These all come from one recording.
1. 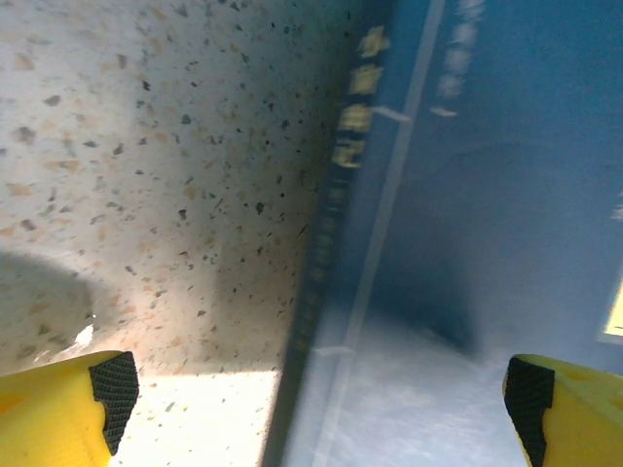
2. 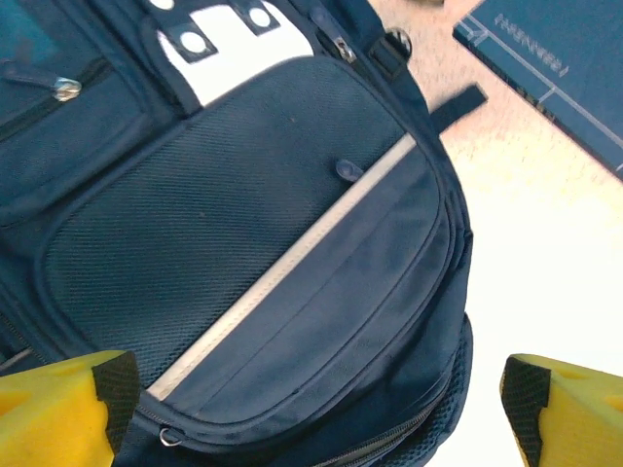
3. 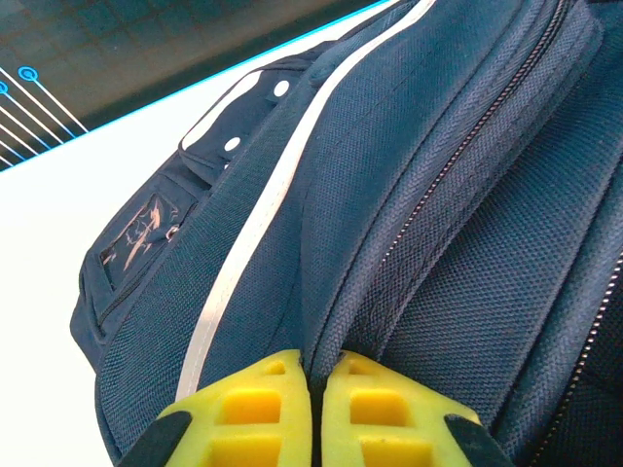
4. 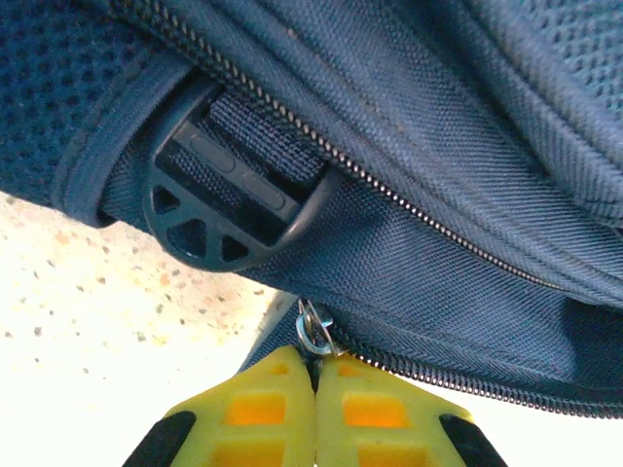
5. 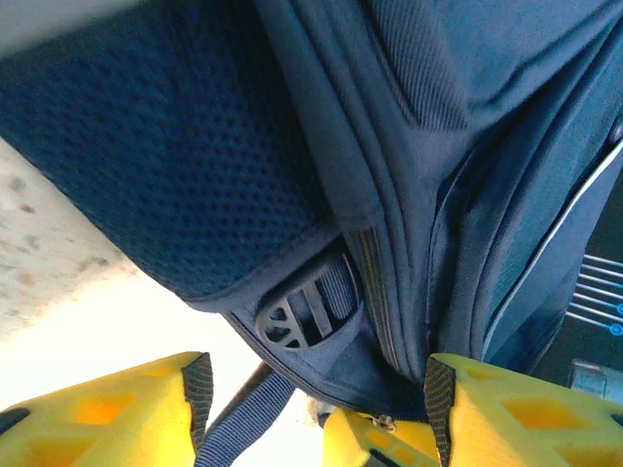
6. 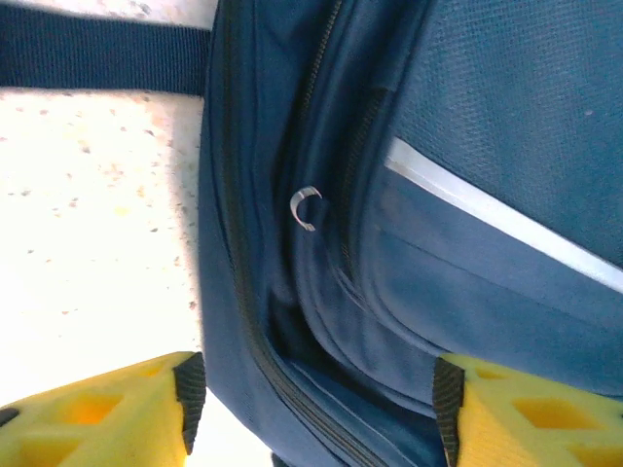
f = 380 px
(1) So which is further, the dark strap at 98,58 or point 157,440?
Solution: dark strap at 98,58
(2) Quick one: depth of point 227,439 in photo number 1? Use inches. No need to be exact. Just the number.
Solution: 6
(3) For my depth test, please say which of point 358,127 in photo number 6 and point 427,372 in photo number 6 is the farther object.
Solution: point 427,372 in photo number 6
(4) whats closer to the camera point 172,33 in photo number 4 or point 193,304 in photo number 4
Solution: point 172,33 in photo number 4
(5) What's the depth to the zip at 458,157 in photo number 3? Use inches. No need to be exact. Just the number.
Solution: 3
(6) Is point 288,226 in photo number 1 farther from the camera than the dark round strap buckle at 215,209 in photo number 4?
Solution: yes
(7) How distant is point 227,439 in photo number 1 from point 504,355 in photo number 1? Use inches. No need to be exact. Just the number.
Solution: 4
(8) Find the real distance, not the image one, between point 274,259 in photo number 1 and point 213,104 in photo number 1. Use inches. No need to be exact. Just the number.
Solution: 2
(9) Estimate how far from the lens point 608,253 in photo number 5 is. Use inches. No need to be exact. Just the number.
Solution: 26
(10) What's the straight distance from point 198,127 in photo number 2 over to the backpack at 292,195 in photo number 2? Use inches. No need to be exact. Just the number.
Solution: 3
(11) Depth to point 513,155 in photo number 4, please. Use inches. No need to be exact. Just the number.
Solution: 3
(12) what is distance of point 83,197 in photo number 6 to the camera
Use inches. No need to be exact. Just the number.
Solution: 5
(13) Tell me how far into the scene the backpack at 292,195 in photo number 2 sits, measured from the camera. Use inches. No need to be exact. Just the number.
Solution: 9
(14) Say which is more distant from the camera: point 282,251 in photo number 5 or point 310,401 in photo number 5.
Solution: point 310,401 in photo number 5
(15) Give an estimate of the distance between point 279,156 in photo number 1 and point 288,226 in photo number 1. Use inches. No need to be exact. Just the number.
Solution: 1
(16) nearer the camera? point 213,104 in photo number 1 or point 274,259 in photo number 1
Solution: point 213,104 in photo number 1
